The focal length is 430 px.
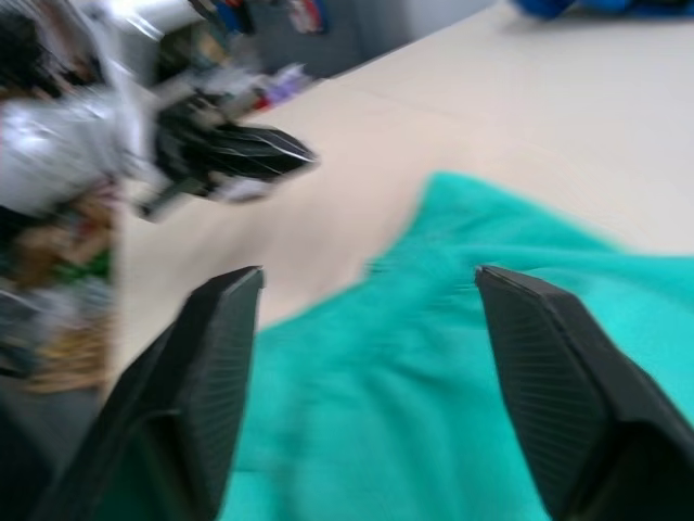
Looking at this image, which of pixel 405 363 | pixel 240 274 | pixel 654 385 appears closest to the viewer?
pixel 654 385

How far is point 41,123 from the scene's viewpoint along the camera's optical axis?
282 millimetres

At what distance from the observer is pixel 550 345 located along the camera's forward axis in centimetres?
6.9

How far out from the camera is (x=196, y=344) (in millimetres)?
66

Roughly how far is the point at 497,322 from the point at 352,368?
0.458 feet

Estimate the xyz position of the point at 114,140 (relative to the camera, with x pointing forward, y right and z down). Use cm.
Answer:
(28.8, -15.8, -7.9)

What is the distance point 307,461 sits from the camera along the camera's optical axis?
0.186 m

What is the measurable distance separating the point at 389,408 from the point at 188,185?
17.9 cm

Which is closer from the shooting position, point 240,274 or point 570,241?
point 240,274

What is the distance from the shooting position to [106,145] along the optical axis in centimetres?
29.0

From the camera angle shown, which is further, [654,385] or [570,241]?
[570,241]

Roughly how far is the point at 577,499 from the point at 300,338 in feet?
0.646

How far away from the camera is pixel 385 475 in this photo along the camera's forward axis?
16.8 cm

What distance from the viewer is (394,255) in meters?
0.279

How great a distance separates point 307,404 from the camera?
0.213m

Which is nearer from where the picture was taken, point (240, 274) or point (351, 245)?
point (240, 274)

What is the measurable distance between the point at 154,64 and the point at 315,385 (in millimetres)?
193

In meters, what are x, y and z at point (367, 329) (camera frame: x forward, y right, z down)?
(0.242, 0.011, 0.041)

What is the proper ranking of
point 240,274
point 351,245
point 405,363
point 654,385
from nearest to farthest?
point 654,385 → point 240,274 → point 405,363 → point 351,245

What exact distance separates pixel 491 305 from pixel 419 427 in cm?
10.3

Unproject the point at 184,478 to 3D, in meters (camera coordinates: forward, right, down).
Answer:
(0.063, -0.024, 0.033)

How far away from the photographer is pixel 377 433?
0.186 meters
